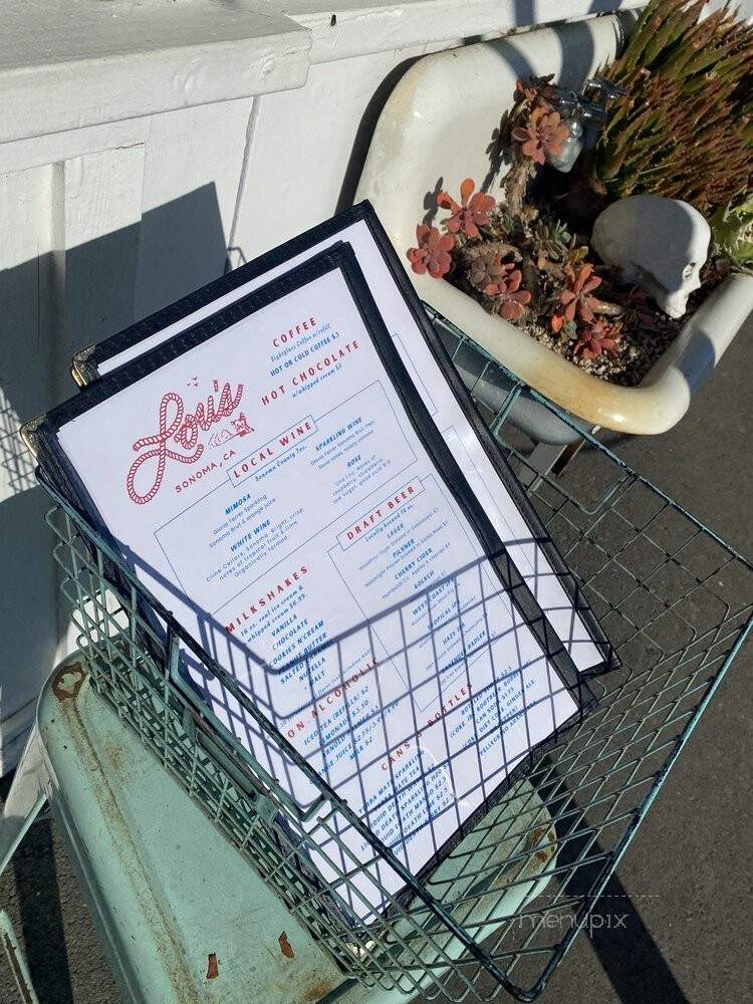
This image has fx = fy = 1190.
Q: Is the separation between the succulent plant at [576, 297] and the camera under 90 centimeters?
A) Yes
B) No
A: B
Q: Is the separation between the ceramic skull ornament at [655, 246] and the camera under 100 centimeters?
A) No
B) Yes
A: A
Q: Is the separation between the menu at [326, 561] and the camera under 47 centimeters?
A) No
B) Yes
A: A
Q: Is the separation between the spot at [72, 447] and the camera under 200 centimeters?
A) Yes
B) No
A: A
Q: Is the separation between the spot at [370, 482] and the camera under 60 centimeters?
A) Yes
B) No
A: B
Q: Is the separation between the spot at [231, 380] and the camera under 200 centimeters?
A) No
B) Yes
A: B
